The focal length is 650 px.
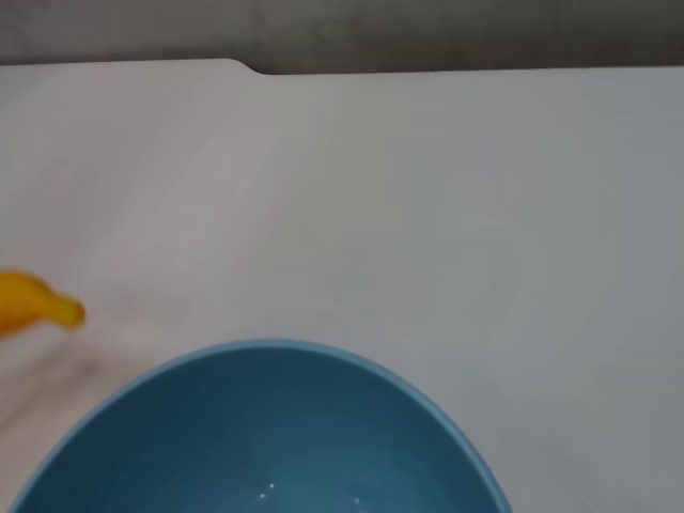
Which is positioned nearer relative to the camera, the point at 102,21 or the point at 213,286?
the point at 213,286

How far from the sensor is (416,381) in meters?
0.323

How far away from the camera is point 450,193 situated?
1.312ft

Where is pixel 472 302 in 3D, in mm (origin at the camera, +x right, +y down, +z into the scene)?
(66, 24, 344)

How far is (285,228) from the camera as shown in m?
0.415

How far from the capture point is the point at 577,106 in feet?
1.389

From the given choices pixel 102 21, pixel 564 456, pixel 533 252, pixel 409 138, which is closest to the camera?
pixel 564 456

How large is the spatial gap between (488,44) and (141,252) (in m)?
0.298

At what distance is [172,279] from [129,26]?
0.998 ft

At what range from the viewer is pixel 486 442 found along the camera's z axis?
29.5cm

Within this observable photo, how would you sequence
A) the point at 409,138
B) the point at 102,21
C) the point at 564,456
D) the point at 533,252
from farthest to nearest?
1. the point at 102,21
2. the point at 409,138
3. the point at 533,252
4. the point at 564,456

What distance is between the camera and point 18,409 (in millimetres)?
371

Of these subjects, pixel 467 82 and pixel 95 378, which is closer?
pixel 95 378

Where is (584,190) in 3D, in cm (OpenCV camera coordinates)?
(13.5, -3.9, 37.6)

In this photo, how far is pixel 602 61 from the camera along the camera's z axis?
1.575 feet

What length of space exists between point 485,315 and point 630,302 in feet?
0.228

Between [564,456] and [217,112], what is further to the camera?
[217,112]

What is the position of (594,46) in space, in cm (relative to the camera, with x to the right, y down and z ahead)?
(17.6, -15.2, 47.0)

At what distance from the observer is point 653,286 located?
325mm

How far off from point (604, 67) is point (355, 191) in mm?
189

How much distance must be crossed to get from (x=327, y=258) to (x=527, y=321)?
12.4 cm

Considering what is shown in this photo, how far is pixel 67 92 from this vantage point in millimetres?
614

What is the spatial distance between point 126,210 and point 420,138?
0.708 feet
